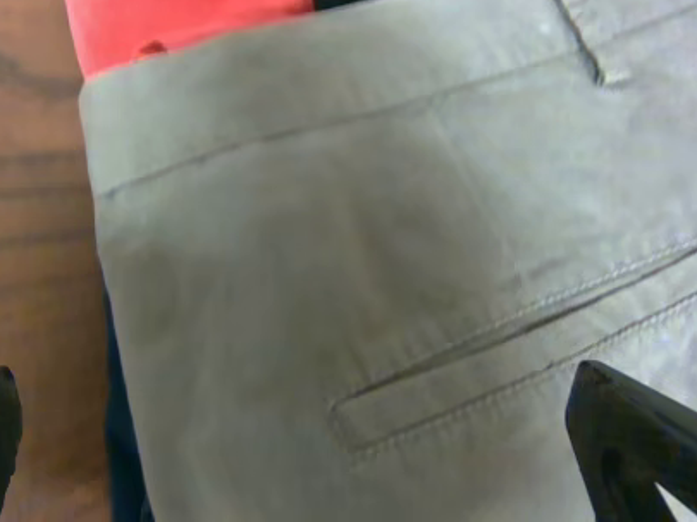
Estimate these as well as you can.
Needed: the hand-frame displacement taking the fingertips to the khaki shorts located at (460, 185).
a. left by 1.9 in, then up by 0.5 in, then forward by 2.9 in
b. right by 1.9 in, then up by 0.5 in, then forward by 2.9 in
b
